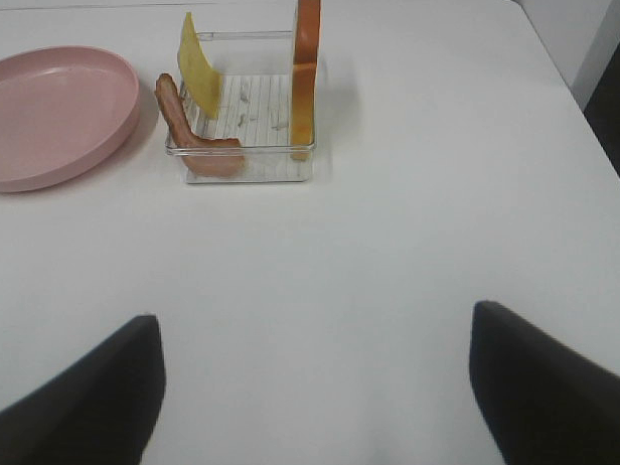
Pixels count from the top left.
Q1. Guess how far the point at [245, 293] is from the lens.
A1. 0.400 m

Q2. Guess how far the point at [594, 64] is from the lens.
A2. 0.562 m

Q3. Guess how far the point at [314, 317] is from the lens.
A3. 0.385 m

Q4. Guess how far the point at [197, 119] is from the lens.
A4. 0.516 m

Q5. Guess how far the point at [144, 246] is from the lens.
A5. 0.431 m

